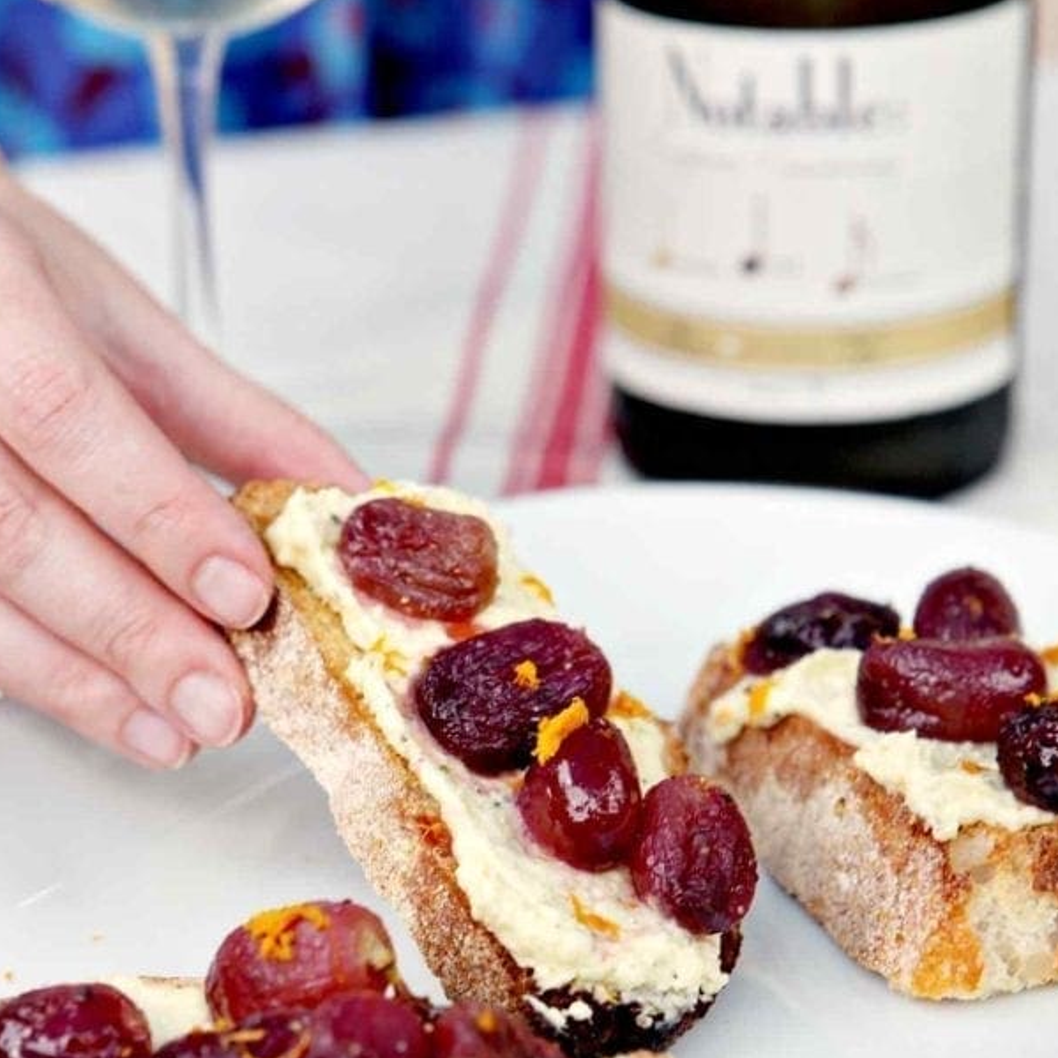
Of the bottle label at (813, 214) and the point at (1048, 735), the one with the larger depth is the bottle label at (813, 214).
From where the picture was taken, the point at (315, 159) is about 36.0 inches away.
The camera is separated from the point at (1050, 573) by 25.5 inches.
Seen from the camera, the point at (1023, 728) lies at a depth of 21.6 inches.
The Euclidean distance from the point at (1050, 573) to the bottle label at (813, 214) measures 3.6 inches.
